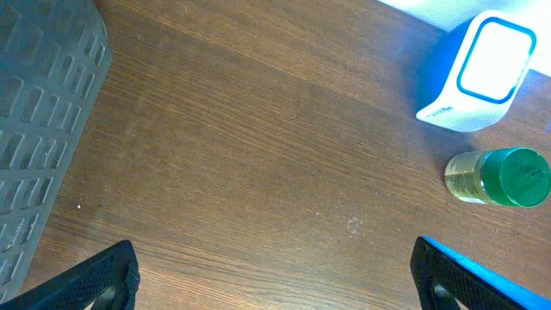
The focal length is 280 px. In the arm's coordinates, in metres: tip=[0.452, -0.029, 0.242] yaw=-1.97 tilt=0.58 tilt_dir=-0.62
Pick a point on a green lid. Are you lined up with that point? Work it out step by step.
Green lid: pixel (515, 175)
Where the gripper would land: (245, 205)
Offset right in the image ≈ 0.285 m
Offset up in the image ≈ 0.039 m
Image right, in the arm's axes = (cos(yaw), sin(yaw)) = (cos(-1.97), sin(-1.97)) = (-0.389, -0.921)
Image up, in the arm's axes = (-sin(yaw), cos(yaw)) = (0.921, -0.389)
Move = offset right * image right + offset up * image up = 0.285 * (-0.389, -0.921) + 0.039 * (0.921, -0.389) = (-0.075, -0.278) m
Goal = tip + move = (0.452, -0.029) + (-0.075, -0.278) = (0.377, -0.307) m
Distance to move = sqrt((-0.075)^2 + (-0.278)^2) = 0.288 m
Lined up (within 0.02 m)? 0.288 >= 0.02, so no
